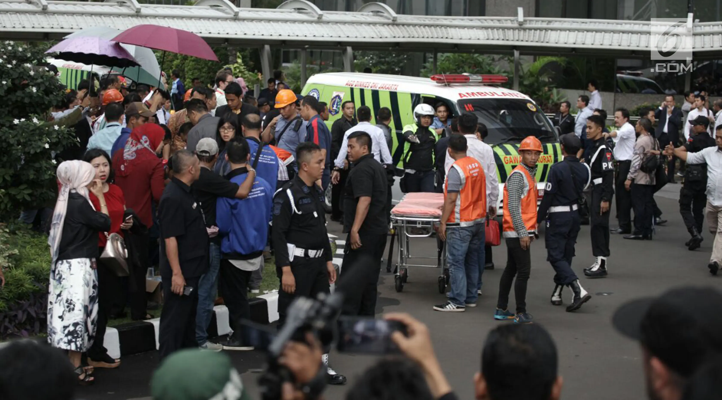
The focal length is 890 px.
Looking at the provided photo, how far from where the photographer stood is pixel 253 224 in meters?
7.31

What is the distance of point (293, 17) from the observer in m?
19.4

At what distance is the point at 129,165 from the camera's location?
8.17 m

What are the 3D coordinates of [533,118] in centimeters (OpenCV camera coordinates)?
(273, -128, 1406)

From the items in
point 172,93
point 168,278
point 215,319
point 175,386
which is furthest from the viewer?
point 172,93

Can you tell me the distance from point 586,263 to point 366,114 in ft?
11.7

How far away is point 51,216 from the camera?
23.0 feet

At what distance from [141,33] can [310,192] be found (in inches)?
214

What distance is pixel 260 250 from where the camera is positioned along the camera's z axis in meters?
7.37

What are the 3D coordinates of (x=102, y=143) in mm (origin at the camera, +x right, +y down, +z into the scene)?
(-2664, -585, 9141)

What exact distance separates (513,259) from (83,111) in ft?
21.2

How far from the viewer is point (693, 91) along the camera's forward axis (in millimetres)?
23250

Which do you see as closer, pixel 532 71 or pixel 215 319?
pixel 215 319

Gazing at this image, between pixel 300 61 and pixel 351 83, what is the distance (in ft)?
32.5

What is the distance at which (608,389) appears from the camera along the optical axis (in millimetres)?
6832

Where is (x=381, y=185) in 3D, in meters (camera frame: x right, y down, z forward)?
(0.18, -0.12, 7.71)

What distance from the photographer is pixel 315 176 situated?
689 cm

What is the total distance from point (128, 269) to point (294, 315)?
500 cm

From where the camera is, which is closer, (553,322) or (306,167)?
(306,167)

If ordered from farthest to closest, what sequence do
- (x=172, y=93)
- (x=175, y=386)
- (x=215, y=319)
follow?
(x=172, y=93) > (x=215, y=319) > (x=175, y=386)

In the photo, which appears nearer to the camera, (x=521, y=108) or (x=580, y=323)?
(x=580, y=323)

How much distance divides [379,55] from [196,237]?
19.8 metres

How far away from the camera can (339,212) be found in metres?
14.1
